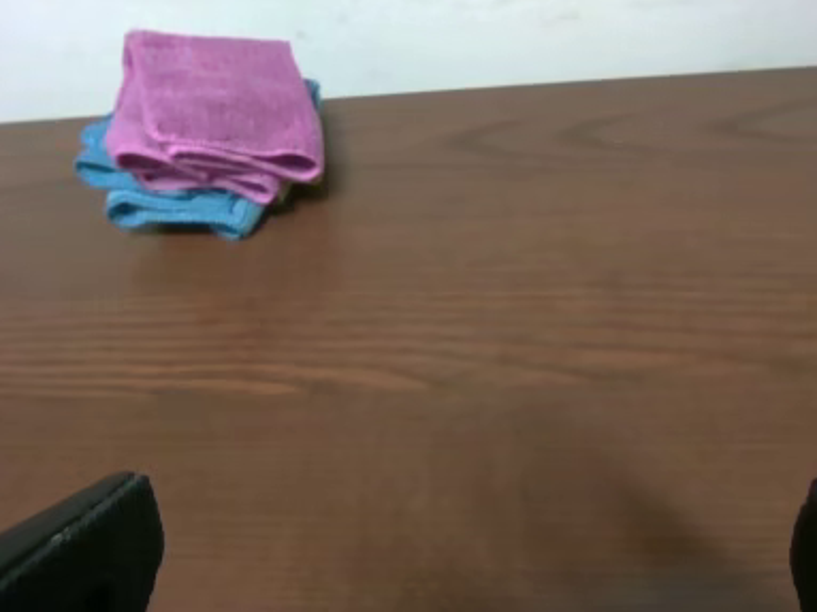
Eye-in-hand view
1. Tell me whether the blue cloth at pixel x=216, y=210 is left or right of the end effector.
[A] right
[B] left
[B] left
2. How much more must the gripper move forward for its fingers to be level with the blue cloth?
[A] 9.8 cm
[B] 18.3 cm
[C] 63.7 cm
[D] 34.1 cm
[D] 34.1 cm
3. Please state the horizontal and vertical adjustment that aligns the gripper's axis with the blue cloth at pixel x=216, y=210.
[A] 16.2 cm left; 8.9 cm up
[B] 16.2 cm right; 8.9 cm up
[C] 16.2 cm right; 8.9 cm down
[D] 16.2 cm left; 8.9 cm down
[D] 16.2 cm left; 8.9 cm down
